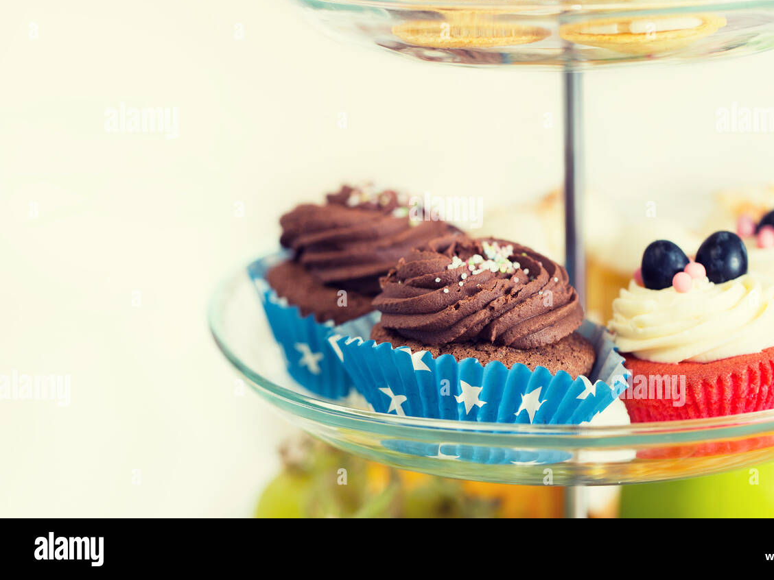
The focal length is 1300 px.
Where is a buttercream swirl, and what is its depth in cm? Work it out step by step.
Pixel: (479, 295)
Endpoints: (381, 288), (579, 303)
Apparent size = sqrt((579 - 381)**2 + (303 - 288)**2) = 199 px
Physical size ~ 5.5 cm
Distance = focal length * physical size / apparent size = 1300 * 5.5 / 199 = 35.9 cm
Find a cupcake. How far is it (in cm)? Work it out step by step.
Pixel: (482, 339)
Endpoints: (332, 339), (618, 358)
Apparent size = sqrt((618 - 332)**2 + (358 - 339)**2) = 287 px
Physical size ~ 7.9 cm
Distance = focal length * physical size / apparent size = 1300 * 7.9 / 287 = 35.8 cm
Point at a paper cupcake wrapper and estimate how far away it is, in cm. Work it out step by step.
Pixel: (478, 382)
Endpoints: (347, 371), (623, 390)
Apparent size = sqrt((623 - 347)**2 + (390 - 371)**2) = 277 px
Physical size ~ 7.6 cm
Distance = focal length * physical size / apparent size = 1300 * 7.6 / 277 = 35.7 cm
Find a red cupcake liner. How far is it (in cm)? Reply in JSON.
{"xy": [717, 384], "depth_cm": 36.0}
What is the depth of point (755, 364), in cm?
35.9
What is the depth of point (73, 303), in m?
0.520
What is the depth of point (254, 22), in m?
0.534
